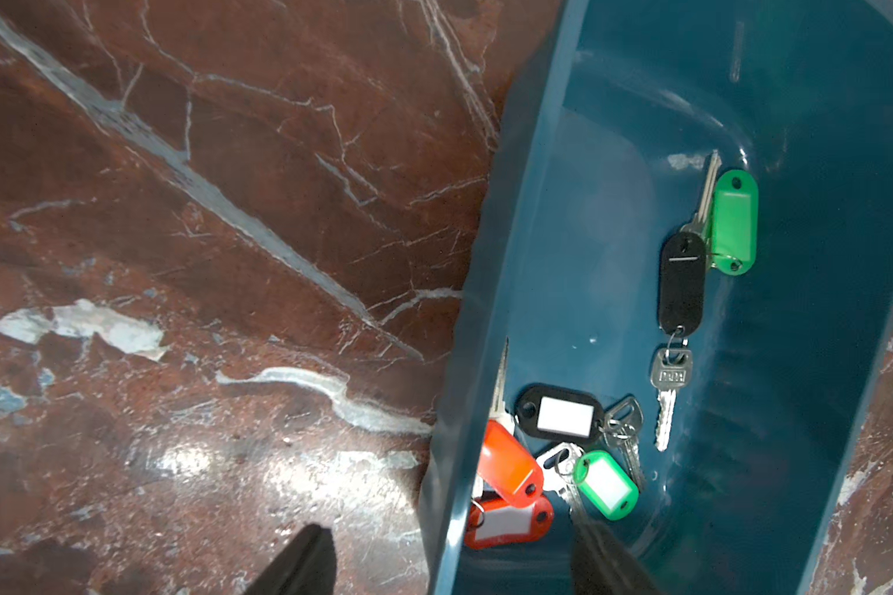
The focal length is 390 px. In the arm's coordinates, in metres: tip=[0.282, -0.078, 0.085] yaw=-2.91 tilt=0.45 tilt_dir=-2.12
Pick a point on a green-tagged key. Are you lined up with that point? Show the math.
Green-tagged key: at (604, 481)
Going straight down, the gripper lands at: (440, 519)
Gap right in the image ≈ 0.103 m
Gap up in the image ≈ -0.038 m (as if seen from straight overhead; perspective puts the point's pixel above the landing spot)
Image right, in the arm's axes = (cos(yaw), sin(yaw)) = (cos(-2.91), sin(-2.91)) = (-0.973, -0.230)
Image up, in the arm's axes = (-sin(yaw), cos(yaw)) = (0.230, -0.973)
Move = gap right × image right + gap up × image up = 0.103 × (-0.973, -0.230) + (-0.038) × (0.230, -0.973) = (-0.109, 0.013) m
Goal = tip + move = (0.282, -0.078) + (-0.109, 0.013) = (0.173, -0.065) m
Length of the move = √((-0.109)² + 0.013²) = 0.110 m
Lined up (within 0.02 m)? 0.110 ≥ 0.02, so no
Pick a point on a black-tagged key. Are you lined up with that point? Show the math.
Black-tagged key: at (685, 247)
Going straight down, the gripper lands at: (440, 519)
Gap right in the image ≈ 0.143 m
Gap up in the image ≈ 0.069 m
Image right, in the arm's axes = (cos(yaw), sin(yaw)) = (cos(-2.91), sin(-2.91)) = (-0.973, -0.230)
Image up, in the arm's axes = (-sin(yaw), cos(yaw)) = (0.230, -0.973)
Move = gap right × image right + gap up × image up = 0.143 × (-0.973, -0.230) + 0.069 × (0.230, -0.973) = (-0.123, -0.100) m
Goal = tip + move = (0.282, -0.078) + (-0.123, -0.100) = (0.159, -0.178) m
Length of the move = √((-0.123)² + (-0.100)²) = 0.159 m
Lined up (within 0.02 m)? 0.159 ≥ 0.02, so no
